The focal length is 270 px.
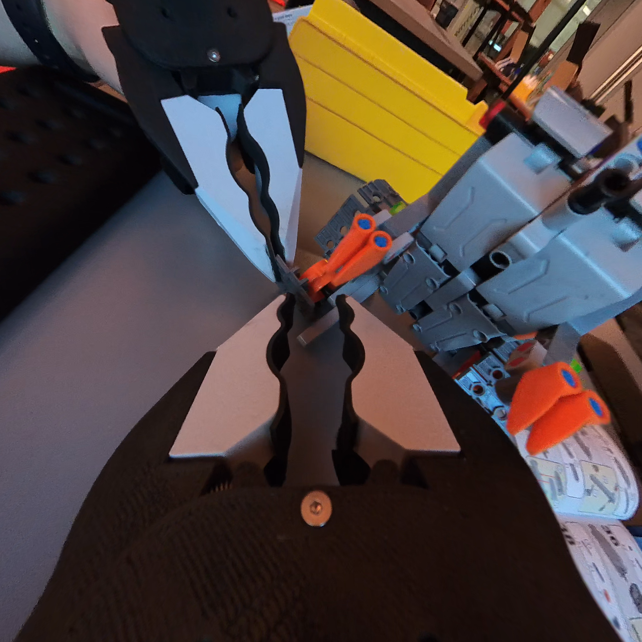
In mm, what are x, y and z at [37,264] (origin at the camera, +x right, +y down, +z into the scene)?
(-140, -28, 133)

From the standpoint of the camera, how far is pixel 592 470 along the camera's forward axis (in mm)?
204

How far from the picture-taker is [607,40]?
4538 mm

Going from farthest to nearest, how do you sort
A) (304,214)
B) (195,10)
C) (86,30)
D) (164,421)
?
1. (304,214)
2. (86,30)
3. (195,10)
4. (164,421)

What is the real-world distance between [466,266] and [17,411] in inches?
7.42

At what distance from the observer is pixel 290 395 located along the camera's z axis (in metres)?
0.162

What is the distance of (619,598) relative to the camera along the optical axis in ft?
0.568

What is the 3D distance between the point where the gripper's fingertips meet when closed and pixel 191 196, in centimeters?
14.2

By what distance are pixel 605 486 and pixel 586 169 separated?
0.829ft

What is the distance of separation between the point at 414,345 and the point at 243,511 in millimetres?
202

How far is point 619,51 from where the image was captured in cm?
449.3

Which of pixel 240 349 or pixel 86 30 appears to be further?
pixel 86 30

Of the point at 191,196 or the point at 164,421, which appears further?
the point at 191,196

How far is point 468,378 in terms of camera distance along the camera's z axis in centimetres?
12.6

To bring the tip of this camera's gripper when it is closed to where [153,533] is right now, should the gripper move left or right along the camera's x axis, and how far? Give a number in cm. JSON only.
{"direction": "left", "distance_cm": 2.8}

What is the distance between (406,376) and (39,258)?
18.0cm

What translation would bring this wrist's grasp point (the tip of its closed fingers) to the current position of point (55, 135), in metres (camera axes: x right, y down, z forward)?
(-0.158, -0.099, 0.009)

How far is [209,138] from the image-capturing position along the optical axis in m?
0.139

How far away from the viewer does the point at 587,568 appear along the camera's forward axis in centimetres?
17.5

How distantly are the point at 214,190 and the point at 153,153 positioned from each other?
105 mm

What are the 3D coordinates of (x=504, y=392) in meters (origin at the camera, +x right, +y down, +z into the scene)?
(0.058, 0.022, 0.085)

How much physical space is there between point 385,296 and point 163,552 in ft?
0.459

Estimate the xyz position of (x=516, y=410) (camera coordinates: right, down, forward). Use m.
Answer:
(0.051, 0.023, 0.071)

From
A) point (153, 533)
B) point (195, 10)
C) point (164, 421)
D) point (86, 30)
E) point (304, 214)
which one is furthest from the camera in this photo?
point (304, 214)

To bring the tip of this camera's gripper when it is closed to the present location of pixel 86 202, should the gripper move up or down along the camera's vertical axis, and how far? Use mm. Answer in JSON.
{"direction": "up", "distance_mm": 55}

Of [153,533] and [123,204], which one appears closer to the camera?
[153,533]

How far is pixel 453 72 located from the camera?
4.057ft
